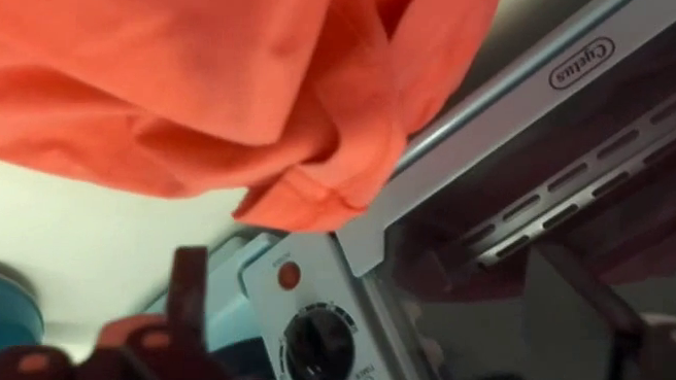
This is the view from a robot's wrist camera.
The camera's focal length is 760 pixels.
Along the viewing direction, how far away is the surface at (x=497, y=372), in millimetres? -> 331 mm.
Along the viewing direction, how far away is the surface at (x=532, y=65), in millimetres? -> 317 mm.
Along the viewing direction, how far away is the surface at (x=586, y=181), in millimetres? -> 387 mm.
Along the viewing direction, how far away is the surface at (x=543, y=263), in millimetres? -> 163 mm.
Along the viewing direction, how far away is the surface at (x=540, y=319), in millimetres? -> 165 mm.
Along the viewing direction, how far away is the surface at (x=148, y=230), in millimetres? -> 371 mm.
